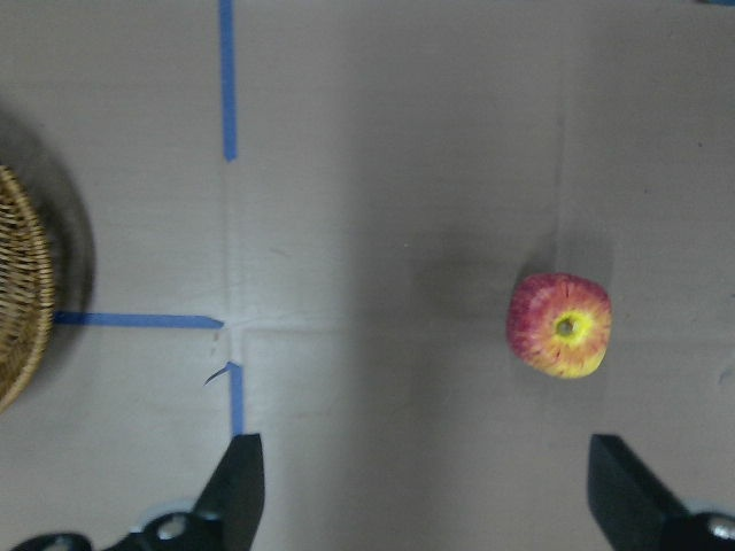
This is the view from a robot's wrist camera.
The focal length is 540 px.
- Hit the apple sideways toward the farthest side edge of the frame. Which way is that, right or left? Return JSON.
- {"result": "left"}
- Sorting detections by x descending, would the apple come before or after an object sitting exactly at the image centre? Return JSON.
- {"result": "before"}
